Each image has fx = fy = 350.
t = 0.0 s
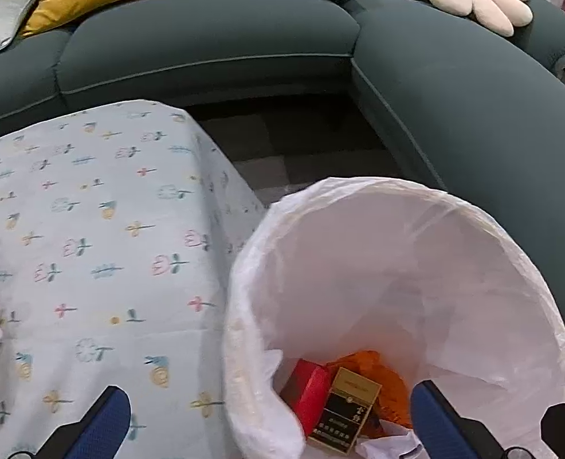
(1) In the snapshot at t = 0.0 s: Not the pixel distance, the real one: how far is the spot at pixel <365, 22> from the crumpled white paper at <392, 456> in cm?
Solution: Close to 88.7 centimetres.
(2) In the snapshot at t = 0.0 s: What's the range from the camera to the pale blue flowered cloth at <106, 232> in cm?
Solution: It's roughly 23.9 centimetres from the lens.
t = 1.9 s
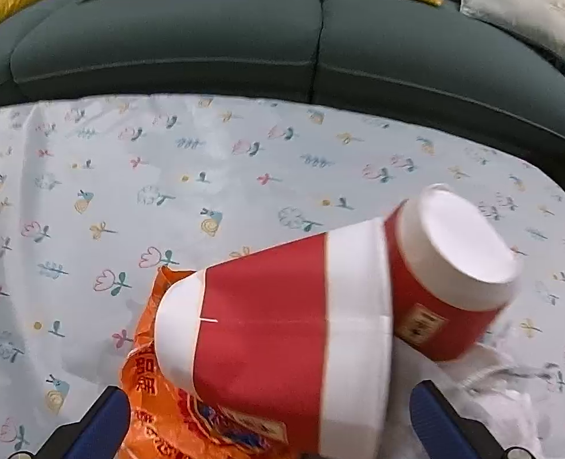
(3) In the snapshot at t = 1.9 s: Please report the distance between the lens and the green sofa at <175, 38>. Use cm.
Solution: The green sofa at <175, 38> sits about 58.9 centimetres away.
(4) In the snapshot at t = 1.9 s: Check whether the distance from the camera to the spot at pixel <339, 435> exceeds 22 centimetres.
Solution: No.
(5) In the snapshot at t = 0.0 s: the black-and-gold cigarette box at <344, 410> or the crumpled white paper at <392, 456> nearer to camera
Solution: The closer one is the crumpled white paper.
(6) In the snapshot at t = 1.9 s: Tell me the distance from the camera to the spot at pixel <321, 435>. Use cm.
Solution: The depth is 10.3 centimetres.
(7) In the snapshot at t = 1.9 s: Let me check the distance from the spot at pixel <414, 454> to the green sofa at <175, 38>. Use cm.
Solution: That's roughly 71.2 centimetres.
